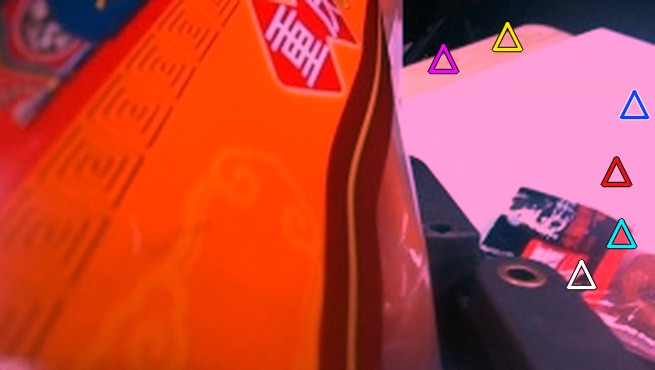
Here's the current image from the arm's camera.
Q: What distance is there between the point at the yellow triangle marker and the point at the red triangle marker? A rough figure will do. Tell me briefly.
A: Close to 11 in.
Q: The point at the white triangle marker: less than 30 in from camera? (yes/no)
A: yes
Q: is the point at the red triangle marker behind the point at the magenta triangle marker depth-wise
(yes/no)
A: no
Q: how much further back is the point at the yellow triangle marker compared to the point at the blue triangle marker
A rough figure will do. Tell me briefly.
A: Estimated 6 in.
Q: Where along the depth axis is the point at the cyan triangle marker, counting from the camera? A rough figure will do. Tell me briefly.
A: Around 13 in.
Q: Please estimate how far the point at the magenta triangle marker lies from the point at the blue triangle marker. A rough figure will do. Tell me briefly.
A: roughly 7 in
